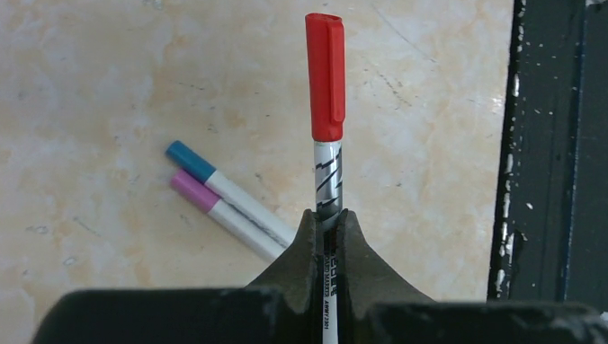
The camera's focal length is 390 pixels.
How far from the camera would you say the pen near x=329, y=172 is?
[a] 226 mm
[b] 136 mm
b
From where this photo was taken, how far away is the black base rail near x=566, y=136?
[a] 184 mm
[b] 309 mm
b
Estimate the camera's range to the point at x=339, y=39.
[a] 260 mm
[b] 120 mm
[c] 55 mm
b
